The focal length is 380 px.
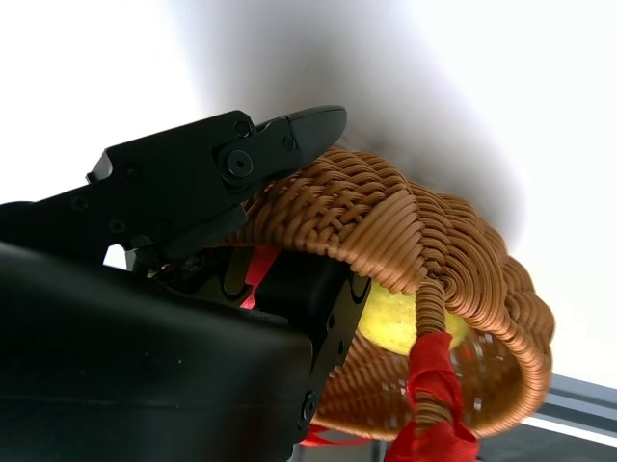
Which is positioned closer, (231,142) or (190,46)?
(231,142)

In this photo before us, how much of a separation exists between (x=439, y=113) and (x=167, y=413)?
16.2 centimetres

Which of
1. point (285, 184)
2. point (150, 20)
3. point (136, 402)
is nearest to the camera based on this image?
point (136, 402)

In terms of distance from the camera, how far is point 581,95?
6.14 inches

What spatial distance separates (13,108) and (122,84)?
0.263ft

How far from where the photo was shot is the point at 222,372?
0.076m

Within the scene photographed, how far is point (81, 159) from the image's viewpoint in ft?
0.797

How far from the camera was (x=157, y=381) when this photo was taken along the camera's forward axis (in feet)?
0.223

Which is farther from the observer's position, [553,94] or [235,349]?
[553,94]

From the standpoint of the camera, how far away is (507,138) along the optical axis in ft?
0.579

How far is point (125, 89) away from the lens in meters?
0.197

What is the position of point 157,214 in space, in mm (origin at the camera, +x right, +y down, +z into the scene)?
(-32, -4, 80)

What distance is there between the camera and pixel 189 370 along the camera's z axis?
0.071 metres

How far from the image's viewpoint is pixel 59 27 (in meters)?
0.179

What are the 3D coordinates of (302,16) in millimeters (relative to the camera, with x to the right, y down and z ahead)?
(-4, -89, 155)

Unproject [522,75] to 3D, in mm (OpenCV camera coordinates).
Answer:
(87, -65, 155)

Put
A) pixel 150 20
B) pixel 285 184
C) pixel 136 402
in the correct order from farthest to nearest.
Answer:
pixel 150 20 > pixel 285 184 > pixel 136 402

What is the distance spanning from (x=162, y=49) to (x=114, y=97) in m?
0.046

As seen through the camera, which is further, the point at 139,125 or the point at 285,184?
the point at 139,125

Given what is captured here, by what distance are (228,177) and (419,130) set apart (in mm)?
125

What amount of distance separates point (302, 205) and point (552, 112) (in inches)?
4.91

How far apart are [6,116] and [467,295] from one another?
0.271 metres

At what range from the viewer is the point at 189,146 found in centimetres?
8.4
